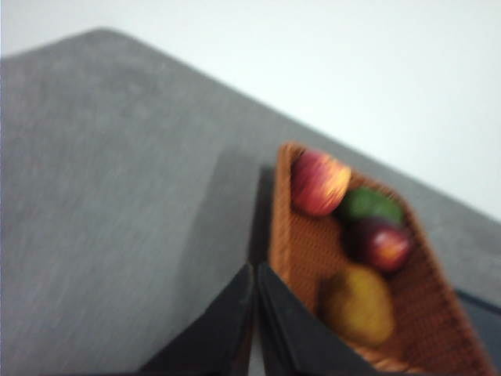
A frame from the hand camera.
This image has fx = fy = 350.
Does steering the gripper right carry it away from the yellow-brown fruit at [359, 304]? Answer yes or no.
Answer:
No.
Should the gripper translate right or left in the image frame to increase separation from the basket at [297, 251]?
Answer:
Left.
